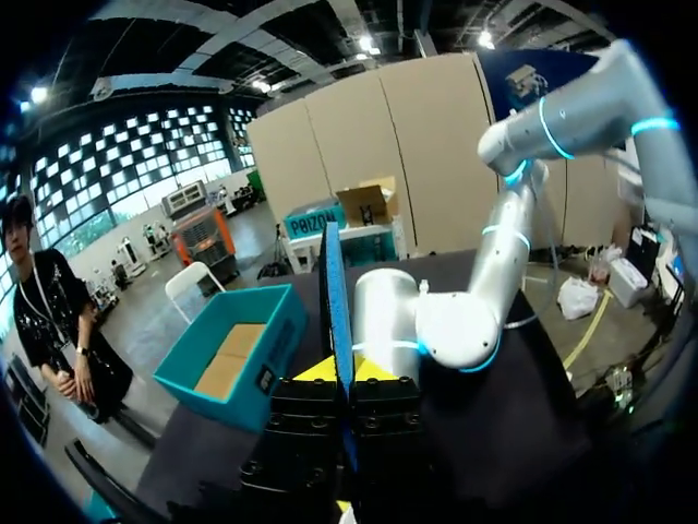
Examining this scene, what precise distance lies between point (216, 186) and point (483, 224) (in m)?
7.760

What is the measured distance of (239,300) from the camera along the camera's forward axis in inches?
26.87

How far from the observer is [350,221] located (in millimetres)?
1455

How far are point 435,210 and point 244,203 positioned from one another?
22.680 feet

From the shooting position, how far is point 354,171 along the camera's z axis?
6.490 feet

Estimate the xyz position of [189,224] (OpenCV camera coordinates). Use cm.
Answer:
(-196.7, -54.0, 236.0)

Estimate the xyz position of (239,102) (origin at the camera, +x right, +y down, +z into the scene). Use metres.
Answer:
(-4.169, -6.421, 6.526)

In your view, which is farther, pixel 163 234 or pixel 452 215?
pixel 163 234

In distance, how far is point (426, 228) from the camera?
2.012m

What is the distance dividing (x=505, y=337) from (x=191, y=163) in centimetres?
877.3

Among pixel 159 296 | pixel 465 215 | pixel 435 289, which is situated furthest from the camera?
pixel 159 296

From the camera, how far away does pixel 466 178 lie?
5.328ft

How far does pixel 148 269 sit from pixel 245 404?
821.4 centimetres

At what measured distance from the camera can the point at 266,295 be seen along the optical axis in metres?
0.650

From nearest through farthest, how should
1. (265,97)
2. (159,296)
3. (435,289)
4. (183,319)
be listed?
(435,289), (183,319), (159,296), (265,97)

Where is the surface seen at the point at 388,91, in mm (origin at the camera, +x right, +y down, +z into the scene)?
(341, -1434, 1453)

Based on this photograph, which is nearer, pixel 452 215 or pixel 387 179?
pixel 387 179

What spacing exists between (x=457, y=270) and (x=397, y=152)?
4.679ft

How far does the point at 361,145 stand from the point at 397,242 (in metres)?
0.996

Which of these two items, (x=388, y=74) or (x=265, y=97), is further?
(x=265, y=97)

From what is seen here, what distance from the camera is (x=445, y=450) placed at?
0.272m

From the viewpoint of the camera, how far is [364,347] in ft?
0.935

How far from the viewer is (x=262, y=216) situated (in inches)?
228.70
